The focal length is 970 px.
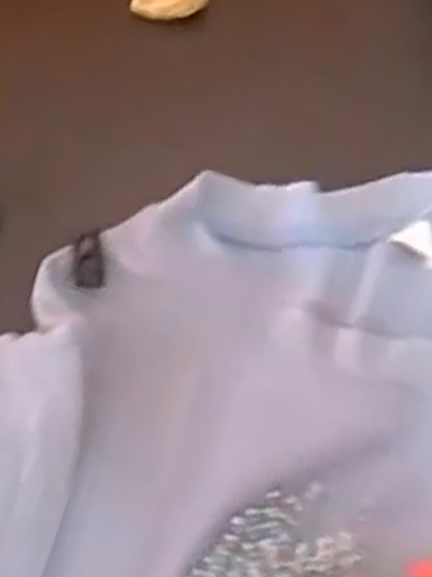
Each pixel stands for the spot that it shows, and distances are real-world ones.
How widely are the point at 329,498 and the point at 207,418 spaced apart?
4.2 centimetres

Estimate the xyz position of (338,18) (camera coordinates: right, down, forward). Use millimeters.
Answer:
(56, -122, 428)

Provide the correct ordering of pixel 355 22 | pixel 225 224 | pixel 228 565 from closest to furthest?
1. pixel 228 565
2. pixel 225 224
3. pixel 355 22

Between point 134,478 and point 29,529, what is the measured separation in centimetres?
3.2

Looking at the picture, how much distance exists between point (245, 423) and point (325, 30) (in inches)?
8.47

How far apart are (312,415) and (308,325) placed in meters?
0.03

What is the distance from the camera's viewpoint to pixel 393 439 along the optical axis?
29.3 cm

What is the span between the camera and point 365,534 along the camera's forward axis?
0.949 ft

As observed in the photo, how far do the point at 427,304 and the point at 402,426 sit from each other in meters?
0.04

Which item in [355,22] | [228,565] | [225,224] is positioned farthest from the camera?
[355,22]

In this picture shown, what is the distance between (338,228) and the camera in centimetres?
31.6

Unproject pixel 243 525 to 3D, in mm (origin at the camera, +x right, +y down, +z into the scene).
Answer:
(8, 67, 287)

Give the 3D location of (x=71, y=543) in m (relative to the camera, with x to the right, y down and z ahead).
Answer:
(-0.041, 0.071, 0.285)

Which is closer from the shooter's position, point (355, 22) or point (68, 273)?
point (68, 273)

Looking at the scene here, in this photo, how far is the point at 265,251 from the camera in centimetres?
31.3

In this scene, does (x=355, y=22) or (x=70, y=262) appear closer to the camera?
(x=70, y=262)

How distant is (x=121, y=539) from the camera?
0.29 metres

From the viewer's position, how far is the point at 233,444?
0.950ft

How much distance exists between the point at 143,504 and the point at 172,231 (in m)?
0.08

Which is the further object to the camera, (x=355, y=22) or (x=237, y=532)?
(x=355, y=22)

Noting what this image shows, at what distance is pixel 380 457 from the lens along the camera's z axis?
0.960 feet

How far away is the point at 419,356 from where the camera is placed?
0.30 m

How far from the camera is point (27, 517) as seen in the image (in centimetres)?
28.2
